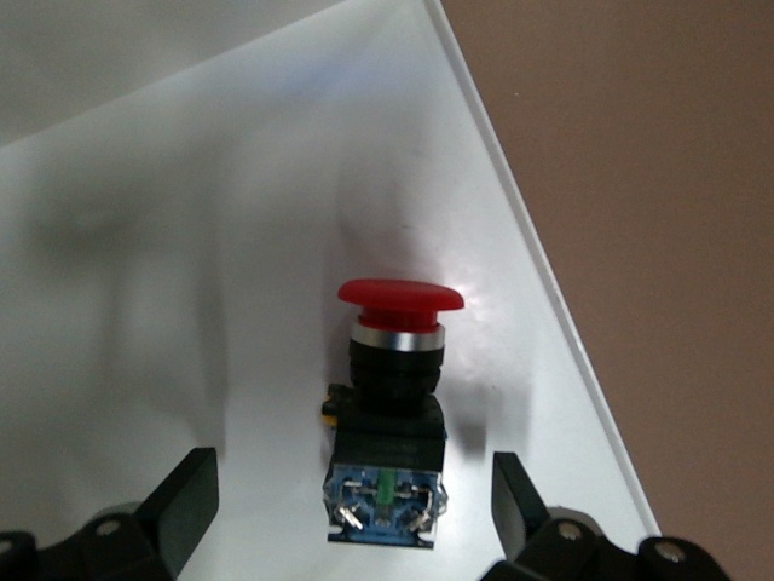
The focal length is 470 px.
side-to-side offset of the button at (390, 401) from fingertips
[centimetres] right 1.1 centimeters
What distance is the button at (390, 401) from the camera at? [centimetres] 14.5 centimeters
